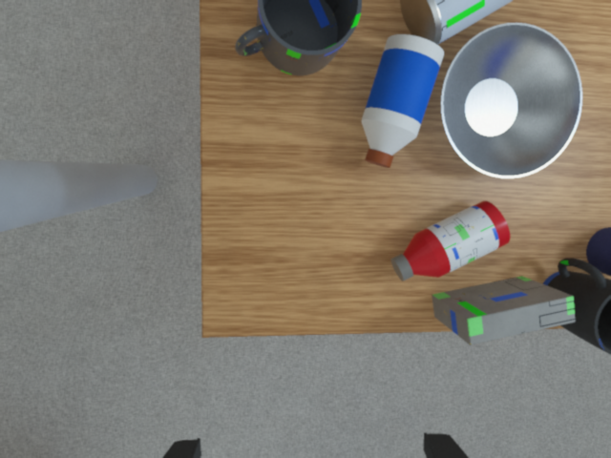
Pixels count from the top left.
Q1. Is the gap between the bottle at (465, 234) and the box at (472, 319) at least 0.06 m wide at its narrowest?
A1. no

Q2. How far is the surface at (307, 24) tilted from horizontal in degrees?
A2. 0

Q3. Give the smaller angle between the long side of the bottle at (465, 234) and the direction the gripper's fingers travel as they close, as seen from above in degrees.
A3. 23

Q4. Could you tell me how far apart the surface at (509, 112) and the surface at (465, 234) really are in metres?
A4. 0.17

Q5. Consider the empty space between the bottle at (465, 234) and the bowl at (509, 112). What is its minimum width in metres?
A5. 0.03

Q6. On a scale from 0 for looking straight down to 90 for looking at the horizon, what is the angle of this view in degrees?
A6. 11

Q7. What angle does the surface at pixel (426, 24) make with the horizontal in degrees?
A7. 90

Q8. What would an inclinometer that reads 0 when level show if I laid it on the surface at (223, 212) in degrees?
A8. 0

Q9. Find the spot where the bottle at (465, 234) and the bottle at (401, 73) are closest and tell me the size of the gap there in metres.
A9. 0.09

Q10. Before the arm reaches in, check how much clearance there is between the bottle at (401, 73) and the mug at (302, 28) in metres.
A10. 0.05

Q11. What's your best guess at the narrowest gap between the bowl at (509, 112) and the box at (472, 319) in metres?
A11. 0.14

